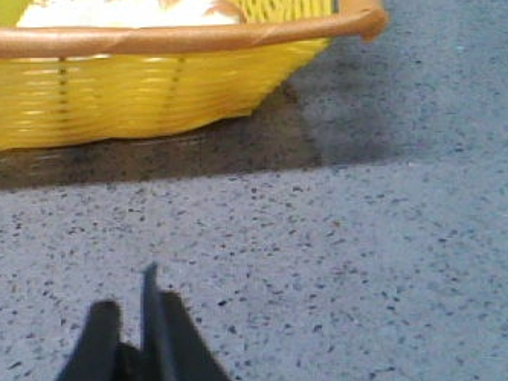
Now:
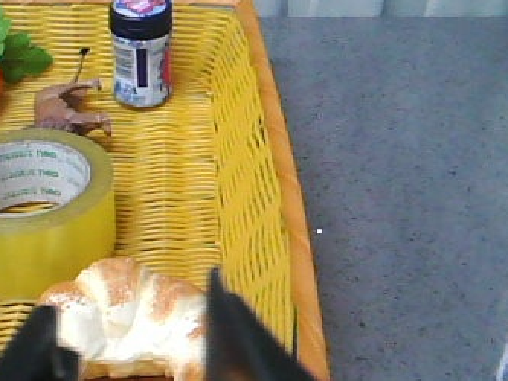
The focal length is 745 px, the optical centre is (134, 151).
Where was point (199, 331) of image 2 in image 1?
[214, 9]
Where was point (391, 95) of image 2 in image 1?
out of view
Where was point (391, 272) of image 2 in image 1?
[448, 24]
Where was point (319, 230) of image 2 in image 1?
hidden
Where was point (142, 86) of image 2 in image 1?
out of view
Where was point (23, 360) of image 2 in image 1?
on the gripper
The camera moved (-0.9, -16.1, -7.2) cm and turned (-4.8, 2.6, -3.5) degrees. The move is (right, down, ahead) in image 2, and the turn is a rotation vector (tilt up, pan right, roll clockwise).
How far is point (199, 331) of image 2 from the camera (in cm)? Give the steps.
Same point in image 1: (214, 9)
Lens distortion: small
Without the rotation = (214, 9) rotated by (4.8, -2.6, 3.5) degrees = (192, -52)
Parallax in y = -52 − 331 = -383 px
Pixels from centre = -52 − 151 = -203 px
Depth = (focal length × move down − pixels from centre × move ahead) ÷ parallax = (745 × (-16.1) − (-203) × (-7.2)) ÷ (-383) = (-11994.5 − 1461.6) ÷ (-383) = -13456.1 ÷ (-383) = 35.1 cm
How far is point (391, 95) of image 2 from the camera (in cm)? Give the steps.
Same point in image 1: out of view, so can't triangulate
Depth ≈ 62.8 cm
